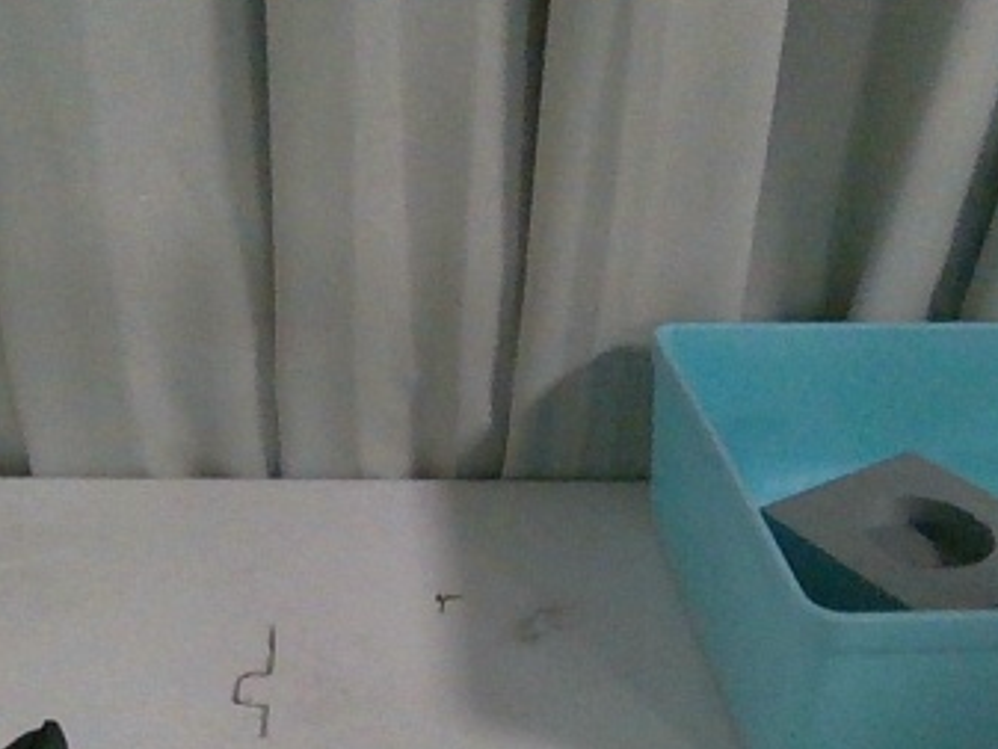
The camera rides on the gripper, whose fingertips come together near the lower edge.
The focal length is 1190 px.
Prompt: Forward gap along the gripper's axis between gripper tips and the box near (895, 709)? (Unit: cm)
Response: 23.4

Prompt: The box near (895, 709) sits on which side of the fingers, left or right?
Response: right

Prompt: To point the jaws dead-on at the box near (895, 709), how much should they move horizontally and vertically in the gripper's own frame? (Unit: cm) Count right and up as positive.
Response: [15.4, -19.5]

